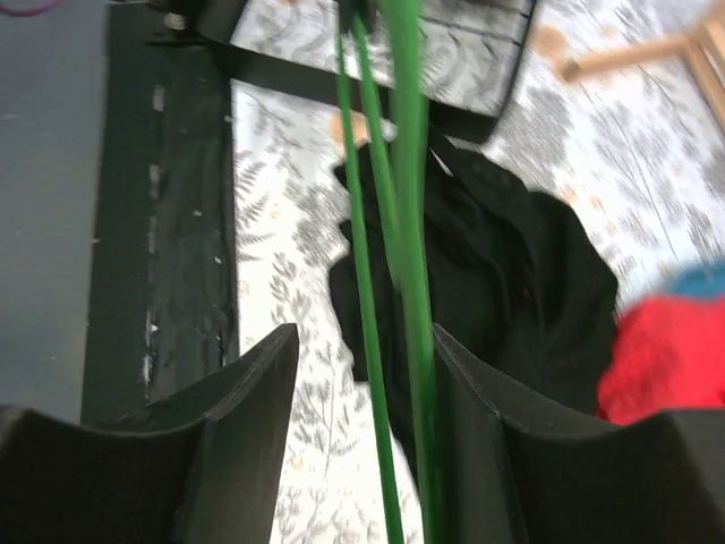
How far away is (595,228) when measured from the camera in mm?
425

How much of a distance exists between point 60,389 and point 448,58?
483 mm

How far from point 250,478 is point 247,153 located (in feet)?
1.279

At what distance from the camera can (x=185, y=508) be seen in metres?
0.062

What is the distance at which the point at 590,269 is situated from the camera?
15.43 inches

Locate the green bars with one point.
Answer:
[402, 227]

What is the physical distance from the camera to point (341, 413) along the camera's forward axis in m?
0.381

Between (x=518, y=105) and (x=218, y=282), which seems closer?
(x=218, y=282)

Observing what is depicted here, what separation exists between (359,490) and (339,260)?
0.194 meters

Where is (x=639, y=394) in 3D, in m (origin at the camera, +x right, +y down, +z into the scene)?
(0.214, 0.091, 0.340)

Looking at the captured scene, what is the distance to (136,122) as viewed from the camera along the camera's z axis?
1.442 ft

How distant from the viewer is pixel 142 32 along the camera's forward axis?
1.524ft

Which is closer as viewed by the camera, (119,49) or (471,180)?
(471,180)

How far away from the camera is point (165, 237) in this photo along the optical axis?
41.3cm

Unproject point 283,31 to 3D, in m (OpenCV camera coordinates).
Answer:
(-0.083, -0.256, 0.461)

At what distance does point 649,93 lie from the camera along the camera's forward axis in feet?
1.515

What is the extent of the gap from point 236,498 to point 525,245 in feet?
1.015

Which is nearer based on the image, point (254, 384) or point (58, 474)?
point (58, 474)
